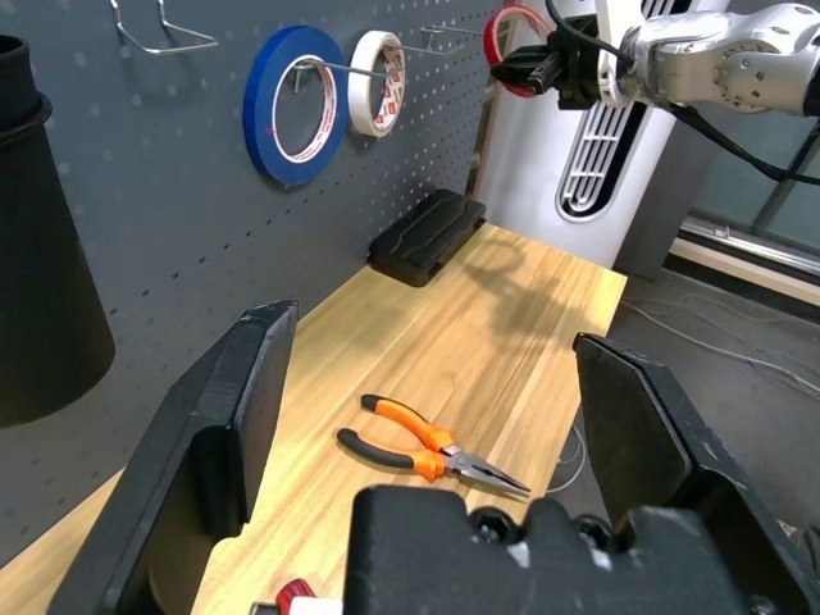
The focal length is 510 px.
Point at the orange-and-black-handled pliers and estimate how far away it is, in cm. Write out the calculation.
Location: (440, 455)
Opposite edges: (427, 477), (447, 429)
Apparent size = sqrt((447 - 427)**2 + (477 - 429)**2) = 52 px
Real size ~ 4.5 cm
Distance = focal length * real size / apparent size = 510 * 4.5 / 52 = 44.1 cm
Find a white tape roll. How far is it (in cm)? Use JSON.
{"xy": [374, 44], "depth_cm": 42.2}
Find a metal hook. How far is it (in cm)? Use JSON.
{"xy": [130, 37], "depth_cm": 26.7}
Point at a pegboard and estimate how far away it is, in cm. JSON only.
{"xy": [195, 240], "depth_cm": 35.6}
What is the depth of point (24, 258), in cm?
16.1
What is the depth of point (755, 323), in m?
1.601
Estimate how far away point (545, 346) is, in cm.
55.7
